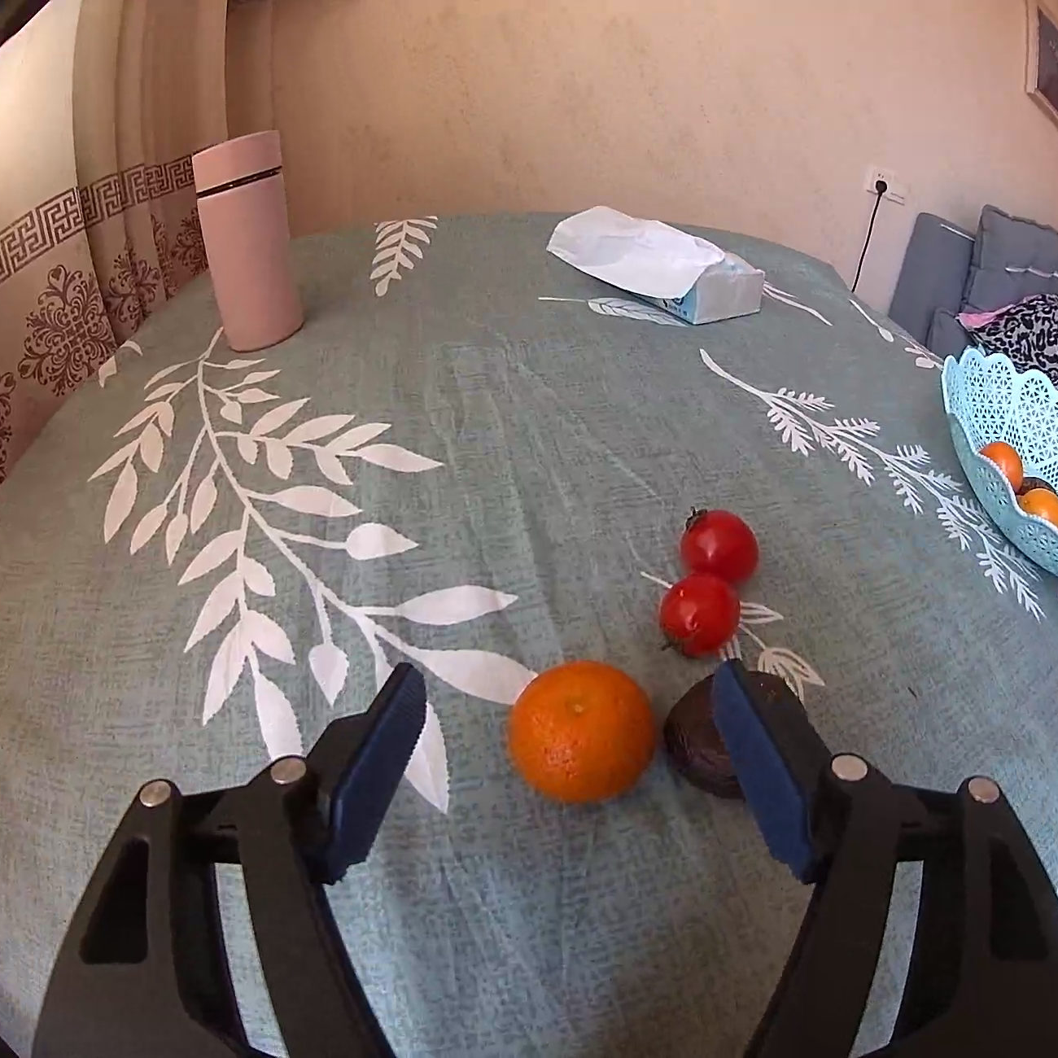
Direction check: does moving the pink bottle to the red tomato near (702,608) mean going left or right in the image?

right

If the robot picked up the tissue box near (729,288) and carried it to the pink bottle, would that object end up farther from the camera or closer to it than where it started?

closer

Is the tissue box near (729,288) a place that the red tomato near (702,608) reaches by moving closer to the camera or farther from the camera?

farther

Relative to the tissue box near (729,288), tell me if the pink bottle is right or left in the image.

left

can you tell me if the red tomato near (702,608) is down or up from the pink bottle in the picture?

down

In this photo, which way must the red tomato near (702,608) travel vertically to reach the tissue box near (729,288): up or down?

up

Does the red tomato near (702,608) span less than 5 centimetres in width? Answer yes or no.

yes

